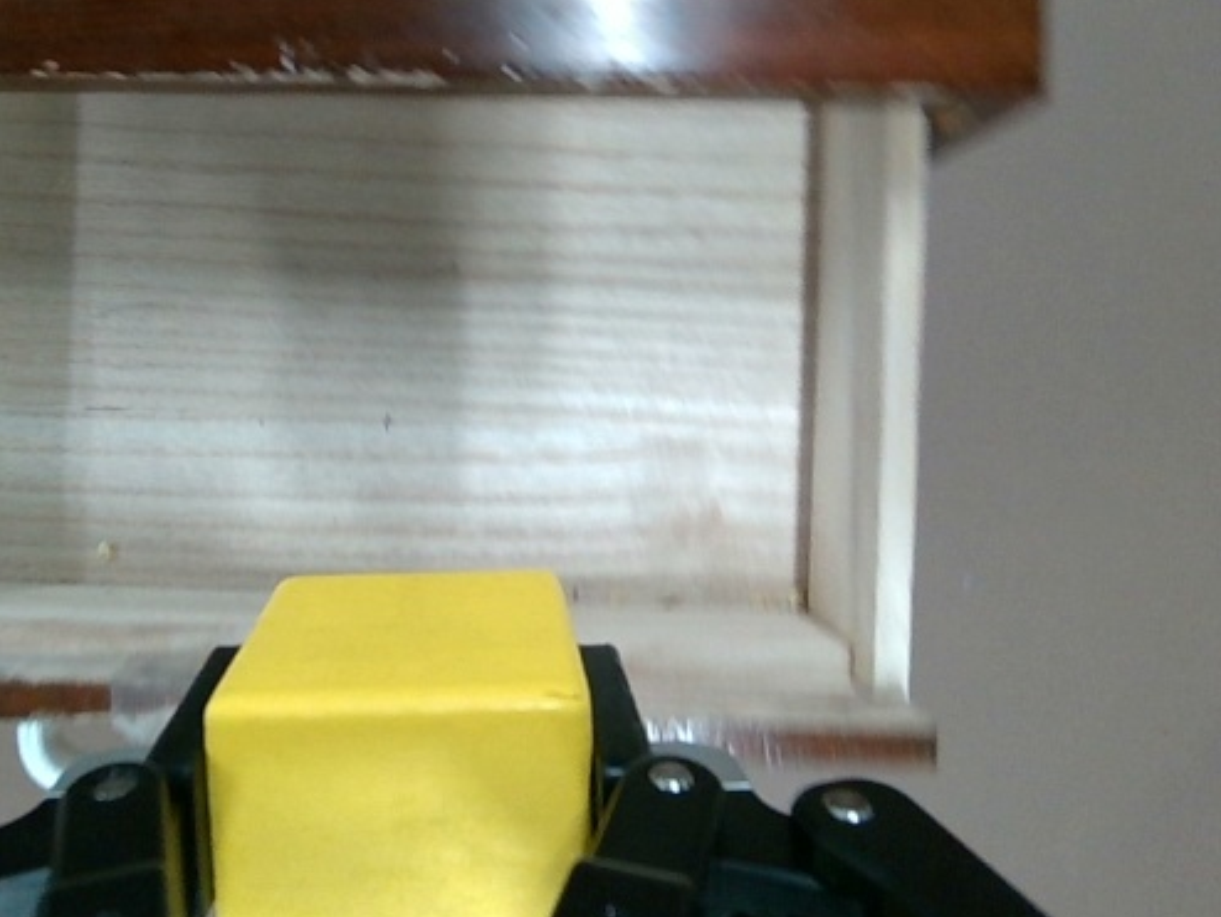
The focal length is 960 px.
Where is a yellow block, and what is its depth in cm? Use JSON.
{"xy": [399, 722], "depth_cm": 12.1}
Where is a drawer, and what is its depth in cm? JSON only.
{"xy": [85, 364], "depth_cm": 30.6}
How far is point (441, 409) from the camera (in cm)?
30.5
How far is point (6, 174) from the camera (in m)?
0.309
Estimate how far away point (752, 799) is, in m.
0.117
